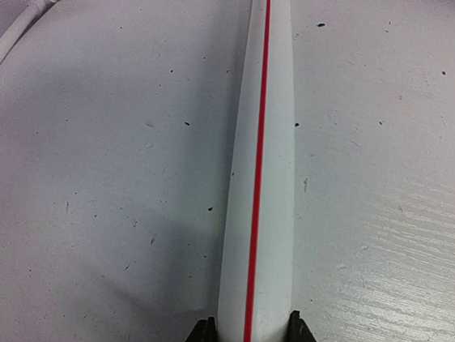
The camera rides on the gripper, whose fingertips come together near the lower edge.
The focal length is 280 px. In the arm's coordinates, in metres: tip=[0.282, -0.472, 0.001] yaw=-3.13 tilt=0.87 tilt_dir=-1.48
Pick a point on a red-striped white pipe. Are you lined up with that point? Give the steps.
Red-striped white pipe: pixel (254, 307)
Spot straight below the gripper: (253, 329)
Error right in the picture ~ 0.001 m
Error up in the picture ~ 0.008 m
Picture right, in the arm's axes = (cos(yaw), sin(yaw)) = (cos(-3.13), sin(-3.13)) = (-1.000, -0.012)
Picture up, in the arm's axes = (-sin(yaw), cos(yaw)) = (0.012, -1.000)
Move = error right * picture right + error up * picture up = 0.001 * (-1.000, -0.012) + 0.008 * (0.012, -1.000) = (-0.001, -0.008) m
Target = tip + move = (0.282, -0.472) + (-0.001, -0.008) = (0.281, -0.480) m
Length of the move = sqrt((-0.001)**2 + (-0.008)**2) = 0.008 m
Lined up (within 0.02 m)? 0.008 < 0.02, so yes
